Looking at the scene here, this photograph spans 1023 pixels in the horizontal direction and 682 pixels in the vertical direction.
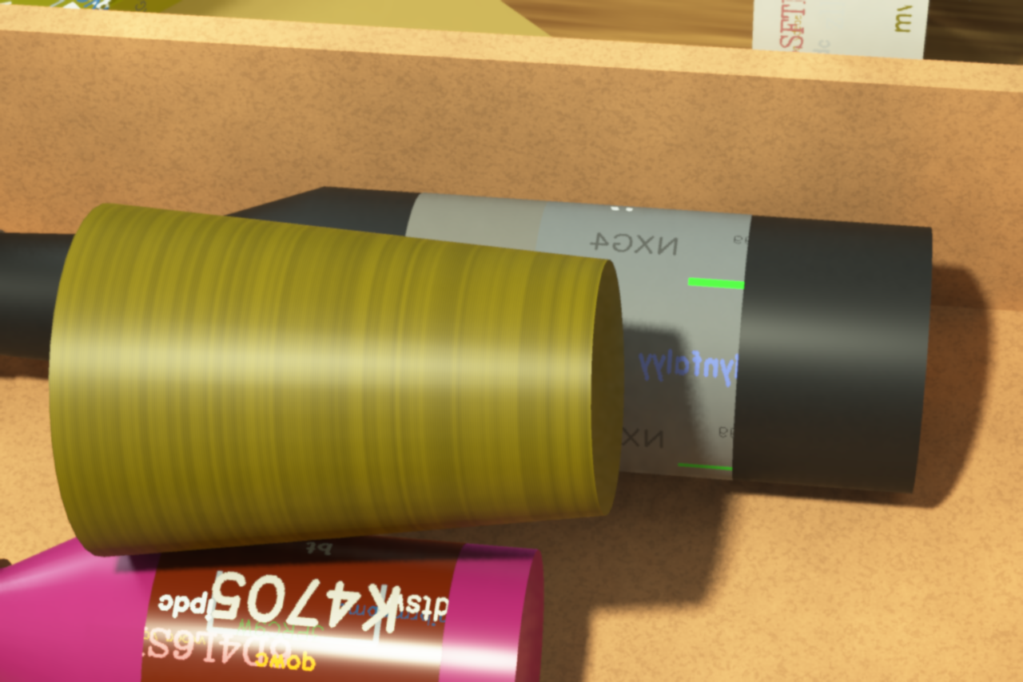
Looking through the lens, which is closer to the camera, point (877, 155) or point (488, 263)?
point (488, 263)

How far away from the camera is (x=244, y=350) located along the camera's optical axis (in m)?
0.50

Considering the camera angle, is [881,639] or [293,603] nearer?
[293,603]

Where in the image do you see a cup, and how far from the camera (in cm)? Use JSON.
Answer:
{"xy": [324, 383], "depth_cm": 49.7}

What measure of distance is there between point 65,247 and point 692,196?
5.78 inches

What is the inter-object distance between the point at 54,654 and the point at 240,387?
81mm

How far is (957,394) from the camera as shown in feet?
2.07

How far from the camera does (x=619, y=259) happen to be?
583mm

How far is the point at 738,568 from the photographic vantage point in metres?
0.60

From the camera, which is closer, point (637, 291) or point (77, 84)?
point (637, 291)

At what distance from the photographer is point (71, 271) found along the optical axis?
0.51m

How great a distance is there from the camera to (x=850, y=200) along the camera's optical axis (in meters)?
0.63

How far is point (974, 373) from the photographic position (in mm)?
636

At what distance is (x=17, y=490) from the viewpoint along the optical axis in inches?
24.55

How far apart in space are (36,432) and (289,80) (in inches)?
4.07

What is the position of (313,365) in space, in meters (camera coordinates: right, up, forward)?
(-0.037, -0.005, 0.498)

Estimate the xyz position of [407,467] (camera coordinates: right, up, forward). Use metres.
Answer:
(-0.020, -0.024, 0.501)

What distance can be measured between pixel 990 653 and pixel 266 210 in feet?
0.62
